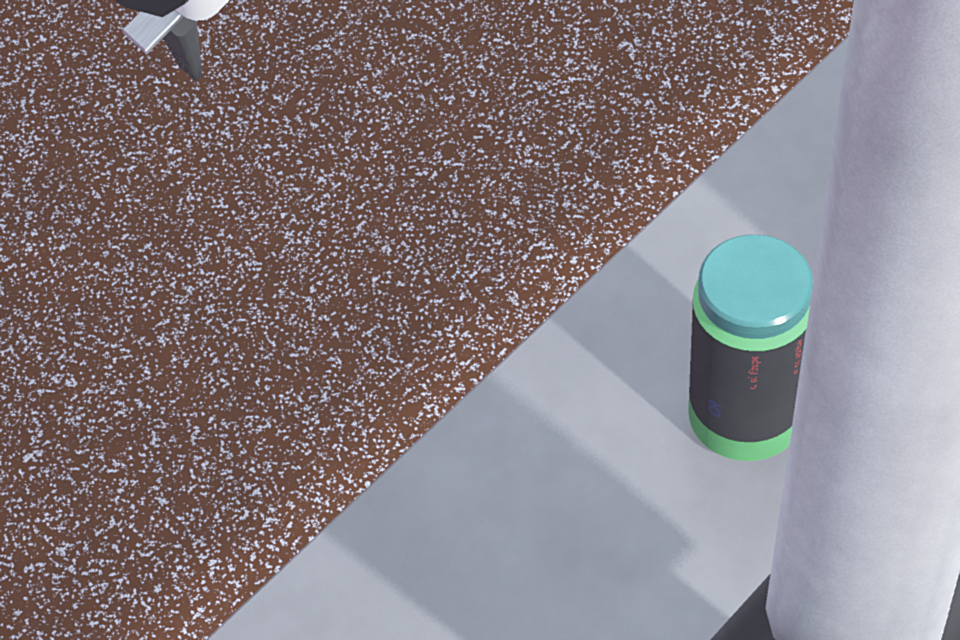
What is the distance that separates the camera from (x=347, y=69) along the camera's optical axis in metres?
2.928

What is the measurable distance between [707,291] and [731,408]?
8.4cm

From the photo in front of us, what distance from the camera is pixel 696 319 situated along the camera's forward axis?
1457mm

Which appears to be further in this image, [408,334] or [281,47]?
[281,47]

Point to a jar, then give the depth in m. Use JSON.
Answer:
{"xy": [748, 345], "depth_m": 1.441}

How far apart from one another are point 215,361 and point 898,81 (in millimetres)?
1886

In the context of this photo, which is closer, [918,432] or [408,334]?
[918,432]

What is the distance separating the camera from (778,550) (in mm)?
1205

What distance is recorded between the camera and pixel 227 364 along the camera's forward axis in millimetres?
2720

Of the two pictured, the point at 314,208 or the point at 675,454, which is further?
the point at 314,208

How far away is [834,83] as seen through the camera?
1691 mm

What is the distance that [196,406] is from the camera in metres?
2.694

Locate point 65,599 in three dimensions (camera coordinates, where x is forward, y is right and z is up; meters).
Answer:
(2.578, -0.391, -0.264)

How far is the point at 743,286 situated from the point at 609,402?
0.511ft

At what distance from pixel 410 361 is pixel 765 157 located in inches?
42.86

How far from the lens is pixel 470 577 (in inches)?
59.29

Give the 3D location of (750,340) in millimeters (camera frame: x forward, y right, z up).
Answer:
(1440, 143, -11)

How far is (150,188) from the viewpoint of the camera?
2848 millimetres
